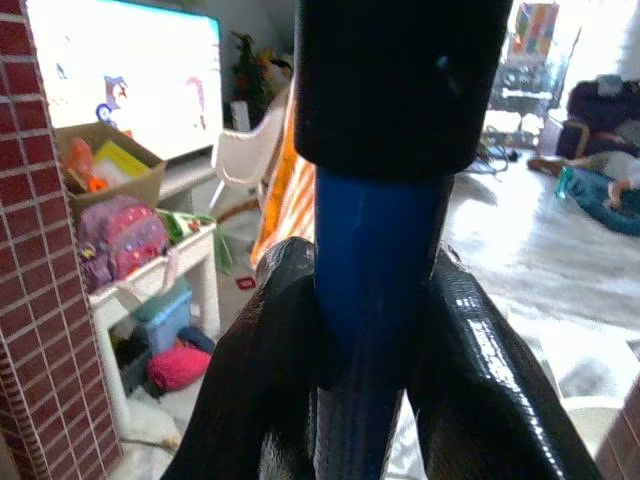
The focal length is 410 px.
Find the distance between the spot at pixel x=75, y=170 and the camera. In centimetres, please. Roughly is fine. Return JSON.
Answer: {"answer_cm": 102}
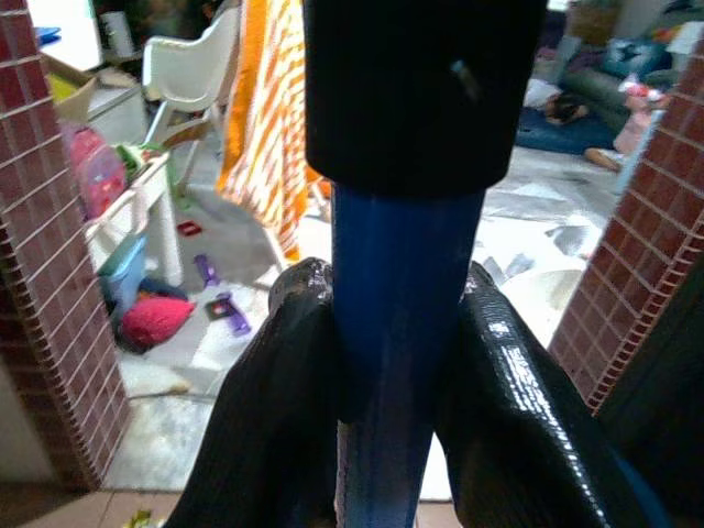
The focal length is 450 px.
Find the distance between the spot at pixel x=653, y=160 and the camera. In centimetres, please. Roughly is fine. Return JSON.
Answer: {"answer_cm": 67}
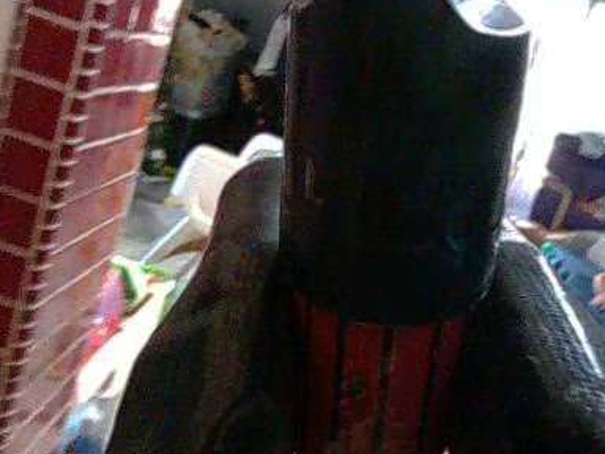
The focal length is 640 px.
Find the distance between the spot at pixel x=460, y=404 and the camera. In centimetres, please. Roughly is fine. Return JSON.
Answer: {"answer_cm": 7}
